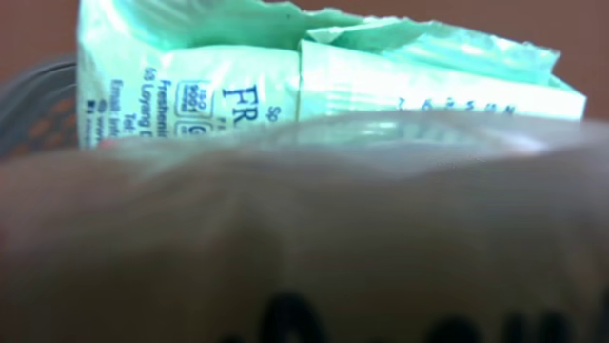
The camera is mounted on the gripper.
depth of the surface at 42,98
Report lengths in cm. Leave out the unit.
35.2
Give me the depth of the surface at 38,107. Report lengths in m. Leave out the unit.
0.350
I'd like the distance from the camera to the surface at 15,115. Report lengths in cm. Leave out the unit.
33.5
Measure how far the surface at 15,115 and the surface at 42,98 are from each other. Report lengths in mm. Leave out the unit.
32
